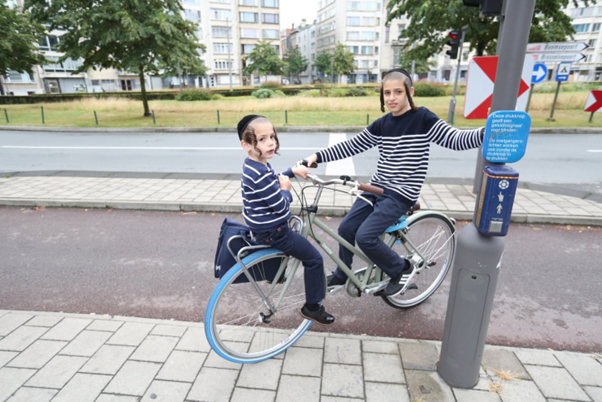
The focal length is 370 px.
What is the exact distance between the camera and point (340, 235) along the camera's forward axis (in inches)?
120

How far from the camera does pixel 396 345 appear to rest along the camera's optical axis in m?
2.78

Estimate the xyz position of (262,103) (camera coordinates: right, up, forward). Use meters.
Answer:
(-2.34, 5.95, 22.67)

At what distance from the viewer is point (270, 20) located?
70.3 meters

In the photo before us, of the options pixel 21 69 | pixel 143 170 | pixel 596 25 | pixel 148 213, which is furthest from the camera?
pixel 596 25

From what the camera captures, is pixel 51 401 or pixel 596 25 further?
pixel 596 25

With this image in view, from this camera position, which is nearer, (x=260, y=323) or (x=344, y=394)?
(x=344, y=394)

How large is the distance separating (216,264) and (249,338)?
0.70m

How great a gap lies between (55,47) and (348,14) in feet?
220

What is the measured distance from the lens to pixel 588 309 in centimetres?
333

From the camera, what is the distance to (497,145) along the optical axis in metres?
1.93

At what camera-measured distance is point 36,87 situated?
2032 inches

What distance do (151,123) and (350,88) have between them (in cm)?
2475

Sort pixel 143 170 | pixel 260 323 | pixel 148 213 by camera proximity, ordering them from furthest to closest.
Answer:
pixel 143 170
pixel 148 213
pixel 260 323

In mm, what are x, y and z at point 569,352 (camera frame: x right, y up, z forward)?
(1970, -1107, 2732)

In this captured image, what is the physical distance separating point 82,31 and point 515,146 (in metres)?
18.8

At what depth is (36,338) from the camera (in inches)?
114

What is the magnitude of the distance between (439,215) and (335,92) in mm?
31317

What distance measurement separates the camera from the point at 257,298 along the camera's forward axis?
3.29 meters

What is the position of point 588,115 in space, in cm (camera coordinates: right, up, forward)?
(1337, 397, 1728)

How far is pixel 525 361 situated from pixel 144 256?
13.1ft

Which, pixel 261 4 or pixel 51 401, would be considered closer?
pixel 51 401

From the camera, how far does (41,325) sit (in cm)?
304
